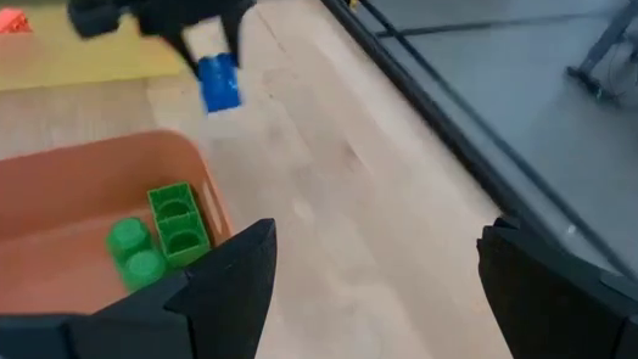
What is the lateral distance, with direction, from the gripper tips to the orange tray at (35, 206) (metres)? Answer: 0.233m left, approximately.
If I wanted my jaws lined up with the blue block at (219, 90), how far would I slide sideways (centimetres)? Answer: I'd say 11.7cm left.
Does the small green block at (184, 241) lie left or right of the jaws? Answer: My answer: left.
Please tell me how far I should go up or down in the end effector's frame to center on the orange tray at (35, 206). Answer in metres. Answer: The gripper should go 0.074m down.
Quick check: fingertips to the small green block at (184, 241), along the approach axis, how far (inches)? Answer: Something like 6.3in.
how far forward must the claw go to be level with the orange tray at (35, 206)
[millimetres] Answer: Looks like 164mm.
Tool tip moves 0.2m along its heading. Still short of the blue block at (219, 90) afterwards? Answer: yes
